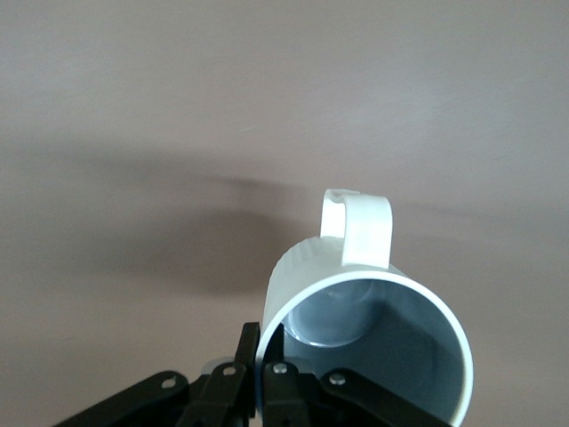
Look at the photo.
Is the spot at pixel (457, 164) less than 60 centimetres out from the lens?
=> yes
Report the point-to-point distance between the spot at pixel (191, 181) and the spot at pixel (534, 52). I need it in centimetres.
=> 31.4 centimetres
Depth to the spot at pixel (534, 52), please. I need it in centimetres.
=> 28.8 centimetres
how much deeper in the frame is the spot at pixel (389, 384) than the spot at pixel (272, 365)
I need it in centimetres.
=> 4.9 centimetres
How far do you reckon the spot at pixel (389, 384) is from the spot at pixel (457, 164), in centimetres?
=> 21.7 centimetres
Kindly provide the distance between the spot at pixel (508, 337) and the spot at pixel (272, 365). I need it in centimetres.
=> 33.3 centimetres
